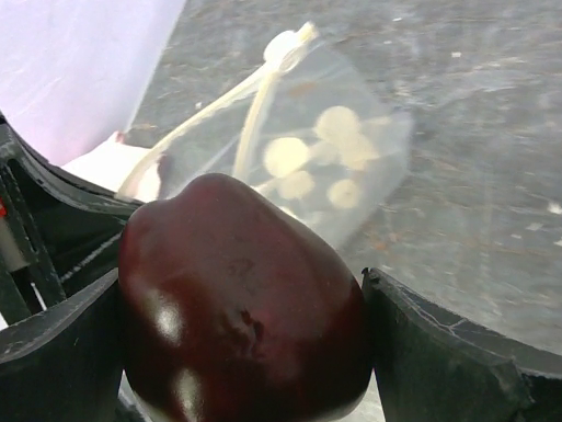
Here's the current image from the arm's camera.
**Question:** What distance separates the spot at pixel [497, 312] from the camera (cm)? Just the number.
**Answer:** 30.9

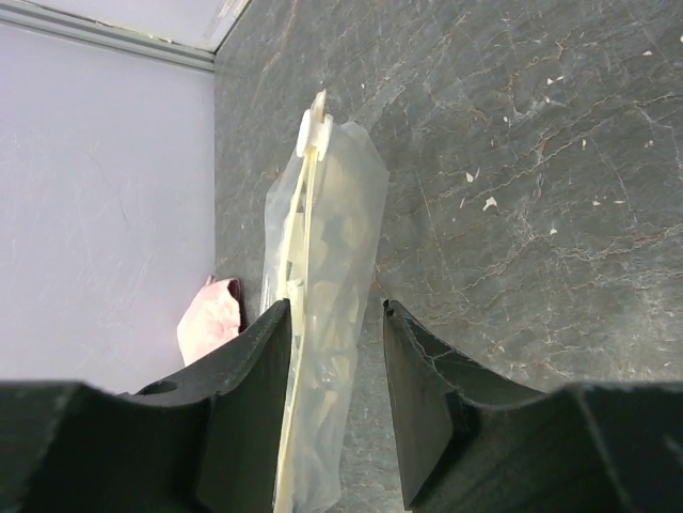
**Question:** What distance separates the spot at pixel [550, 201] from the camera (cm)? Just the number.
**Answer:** 23.2

